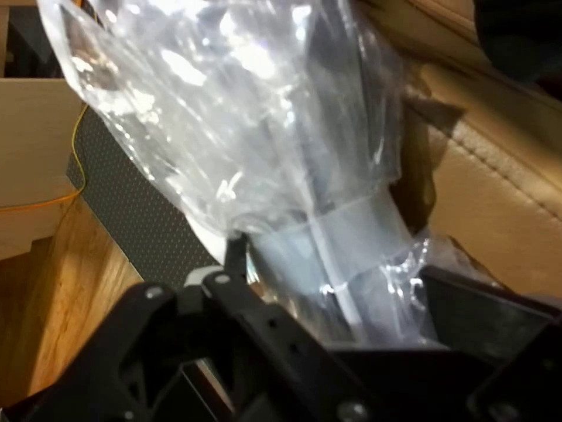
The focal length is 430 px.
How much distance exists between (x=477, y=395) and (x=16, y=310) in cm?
292.7

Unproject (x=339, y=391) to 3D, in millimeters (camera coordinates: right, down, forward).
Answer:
(10, 31, 74)

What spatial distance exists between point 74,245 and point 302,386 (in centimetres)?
198.7

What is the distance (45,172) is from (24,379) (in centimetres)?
170.2

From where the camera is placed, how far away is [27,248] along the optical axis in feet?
6.19

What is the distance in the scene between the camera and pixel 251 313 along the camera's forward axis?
0.329 ft

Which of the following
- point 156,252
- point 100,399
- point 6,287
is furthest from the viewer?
point 6,287

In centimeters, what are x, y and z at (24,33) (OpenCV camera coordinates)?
(-101.5, -70.3, 164.0)

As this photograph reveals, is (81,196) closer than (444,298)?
No

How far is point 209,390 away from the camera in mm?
1436

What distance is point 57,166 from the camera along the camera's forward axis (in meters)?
1.65

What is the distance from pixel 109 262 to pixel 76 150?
1.509ft

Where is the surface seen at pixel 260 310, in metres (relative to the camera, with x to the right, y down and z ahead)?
(-0.005, 0.023, 0.101)

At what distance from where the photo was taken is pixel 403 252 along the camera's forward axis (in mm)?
168

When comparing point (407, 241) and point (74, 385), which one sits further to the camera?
point (407, 241)

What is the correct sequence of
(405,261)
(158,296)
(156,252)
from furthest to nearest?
(156,252) > (405,261) > (158,296)

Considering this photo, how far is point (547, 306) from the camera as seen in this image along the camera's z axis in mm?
120

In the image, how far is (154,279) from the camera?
58.92 inches

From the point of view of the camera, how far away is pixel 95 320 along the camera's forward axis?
1.87m

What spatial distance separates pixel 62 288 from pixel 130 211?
80.6cm

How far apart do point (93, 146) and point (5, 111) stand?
0.989 ft

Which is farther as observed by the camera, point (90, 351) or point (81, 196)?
point (81, 196)

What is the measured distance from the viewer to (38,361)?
240.1cm
